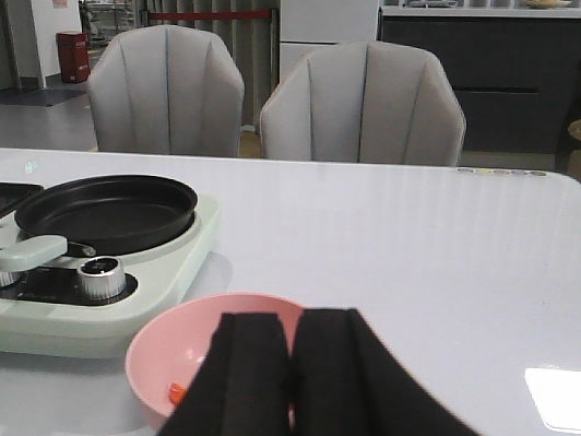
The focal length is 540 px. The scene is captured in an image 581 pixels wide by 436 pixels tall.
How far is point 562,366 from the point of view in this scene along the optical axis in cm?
42.8

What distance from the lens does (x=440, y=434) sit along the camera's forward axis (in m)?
0.073

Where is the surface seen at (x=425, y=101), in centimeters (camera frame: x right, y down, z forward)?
(31.5, -27.3, 126.1)

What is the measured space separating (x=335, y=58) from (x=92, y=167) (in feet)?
2.361

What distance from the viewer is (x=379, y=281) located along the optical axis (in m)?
0.544

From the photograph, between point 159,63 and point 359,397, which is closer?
point 359,397

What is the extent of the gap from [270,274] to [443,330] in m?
0.177

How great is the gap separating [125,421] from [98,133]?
148.0cm

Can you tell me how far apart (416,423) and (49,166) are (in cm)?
89.9

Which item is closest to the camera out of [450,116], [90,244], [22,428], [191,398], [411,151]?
[191,398]

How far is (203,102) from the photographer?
176.9cm

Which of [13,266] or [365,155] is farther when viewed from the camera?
[365,155]

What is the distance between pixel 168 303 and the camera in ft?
1.325

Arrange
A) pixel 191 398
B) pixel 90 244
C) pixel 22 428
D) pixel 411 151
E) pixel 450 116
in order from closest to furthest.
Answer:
pixel 191 398
pixel 22 428
pixel 90 244
pixel 450 116
pixel 411 151

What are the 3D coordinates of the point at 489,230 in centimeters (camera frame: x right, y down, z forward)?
(24.3, 1.4, 66.6)

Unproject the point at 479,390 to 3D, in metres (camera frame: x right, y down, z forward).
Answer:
(0.137, 0.125, 0.400)

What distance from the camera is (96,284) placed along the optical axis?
0.387 metres

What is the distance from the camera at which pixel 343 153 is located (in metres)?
1.367

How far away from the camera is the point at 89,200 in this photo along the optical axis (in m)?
0.568

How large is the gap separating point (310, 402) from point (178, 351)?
307mm

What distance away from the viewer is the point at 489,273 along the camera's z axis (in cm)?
56.6

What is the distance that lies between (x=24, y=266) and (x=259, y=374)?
326 mm

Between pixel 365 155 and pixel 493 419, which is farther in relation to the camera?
pixel 365 155
